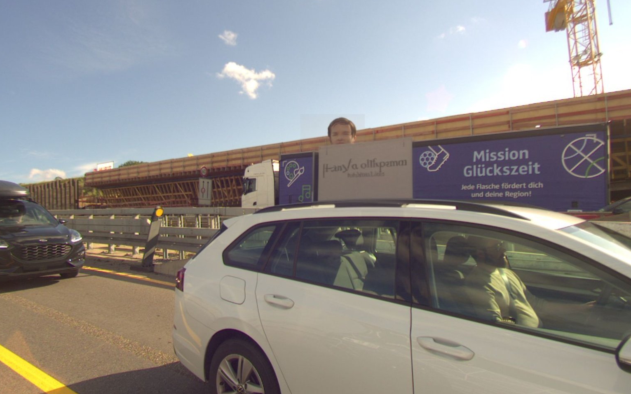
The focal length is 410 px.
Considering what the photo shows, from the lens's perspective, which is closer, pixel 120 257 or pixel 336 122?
pixel 120 257

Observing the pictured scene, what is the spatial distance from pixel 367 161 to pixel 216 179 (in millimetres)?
20900

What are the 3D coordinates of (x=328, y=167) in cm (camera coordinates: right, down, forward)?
(59, -136, 1975)

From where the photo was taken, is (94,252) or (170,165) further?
(170,165)

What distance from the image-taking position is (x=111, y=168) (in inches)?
1643

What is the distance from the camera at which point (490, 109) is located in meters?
21.3

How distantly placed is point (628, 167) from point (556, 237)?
14678 millimetres

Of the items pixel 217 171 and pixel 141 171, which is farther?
pixel 141 171

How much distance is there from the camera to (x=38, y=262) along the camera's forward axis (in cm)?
723

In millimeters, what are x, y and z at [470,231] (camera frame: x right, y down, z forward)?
(697, 149, 1923)

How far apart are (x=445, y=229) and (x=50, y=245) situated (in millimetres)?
7861

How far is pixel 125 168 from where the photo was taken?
40.2 meters

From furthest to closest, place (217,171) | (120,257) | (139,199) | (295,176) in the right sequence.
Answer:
(139,199) > (217,171) > (295,176) > (120,257)

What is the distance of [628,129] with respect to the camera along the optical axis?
13.7 meters

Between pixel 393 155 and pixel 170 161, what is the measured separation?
80.0 ft

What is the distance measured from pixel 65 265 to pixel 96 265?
2.56m

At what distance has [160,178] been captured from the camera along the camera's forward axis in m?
36.7

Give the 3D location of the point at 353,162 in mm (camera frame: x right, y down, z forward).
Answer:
(1684, -1562, 19025)

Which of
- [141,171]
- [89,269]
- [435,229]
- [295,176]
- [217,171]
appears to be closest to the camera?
[435,229]

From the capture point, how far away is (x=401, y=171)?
17697mm

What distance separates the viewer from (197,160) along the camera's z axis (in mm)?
33719

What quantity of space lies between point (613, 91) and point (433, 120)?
7540mm

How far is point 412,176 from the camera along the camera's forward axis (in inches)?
685
